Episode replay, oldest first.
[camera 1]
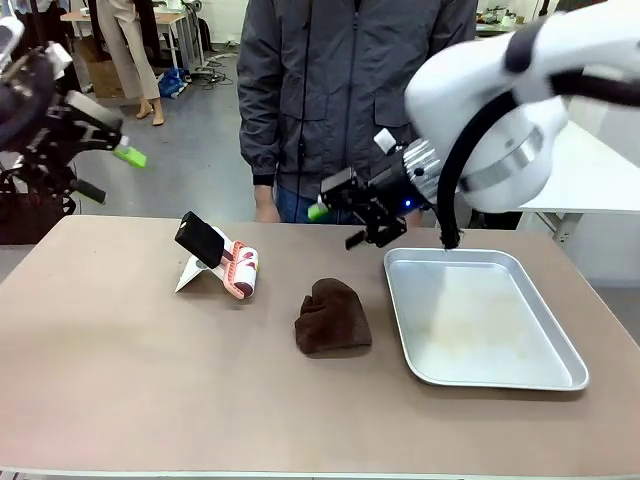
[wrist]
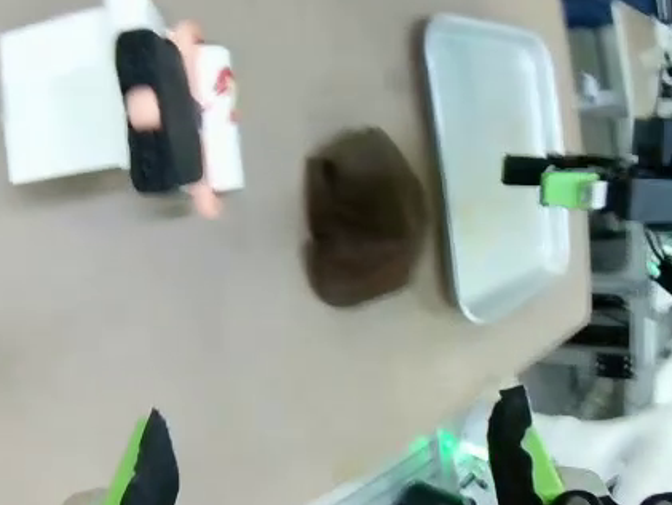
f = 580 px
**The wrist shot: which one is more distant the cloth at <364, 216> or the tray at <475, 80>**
My answer is the tray.

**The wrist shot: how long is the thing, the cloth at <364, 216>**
Around 165 mm, longest side.

